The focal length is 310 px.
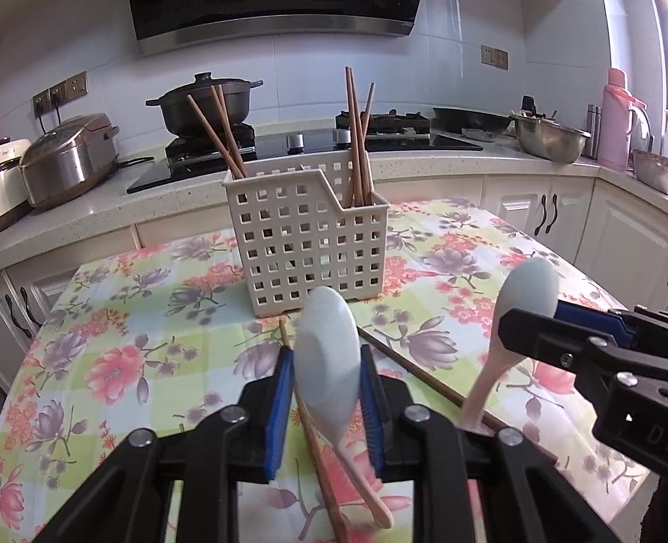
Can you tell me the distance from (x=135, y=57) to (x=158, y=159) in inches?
16.17

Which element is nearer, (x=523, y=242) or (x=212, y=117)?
(x=523, y=242)

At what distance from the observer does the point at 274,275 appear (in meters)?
0.30

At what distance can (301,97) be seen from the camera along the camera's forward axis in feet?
3.17

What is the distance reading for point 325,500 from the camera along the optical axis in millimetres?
161

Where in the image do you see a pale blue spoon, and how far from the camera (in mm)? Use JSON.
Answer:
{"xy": [327, 361], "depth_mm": 108}

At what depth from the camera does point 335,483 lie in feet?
0.56

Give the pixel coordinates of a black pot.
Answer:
(211, 104)

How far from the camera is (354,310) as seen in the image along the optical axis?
0.33 m

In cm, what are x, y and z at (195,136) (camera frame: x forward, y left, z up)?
(64.0, 32.8, 32.3)

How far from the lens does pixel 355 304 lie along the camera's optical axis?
337 millimetres

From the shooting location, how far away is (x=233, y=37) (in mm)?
766

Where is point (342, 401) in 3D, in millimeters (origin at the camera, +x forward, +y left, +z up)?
(107, -3, -47)

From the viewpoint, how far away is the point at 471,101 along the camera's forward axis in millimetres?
1130

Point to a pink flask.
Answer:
(617, 119)

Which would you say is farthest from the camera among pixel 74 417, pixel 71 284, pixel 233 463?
pixel 71 284

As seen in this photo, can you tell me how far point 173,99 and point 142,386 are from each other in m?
0.63

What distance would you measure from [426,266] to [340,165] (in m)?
0.17

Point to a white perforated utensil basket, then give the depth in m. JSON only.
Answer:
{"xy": [307, 240], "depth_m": 0.287}

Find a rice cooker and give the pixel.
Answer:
(68, 160)

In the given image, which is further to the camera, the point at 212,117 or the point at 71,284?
the point at 212,117

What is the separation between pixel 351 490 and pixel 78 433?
24.6 centimetres
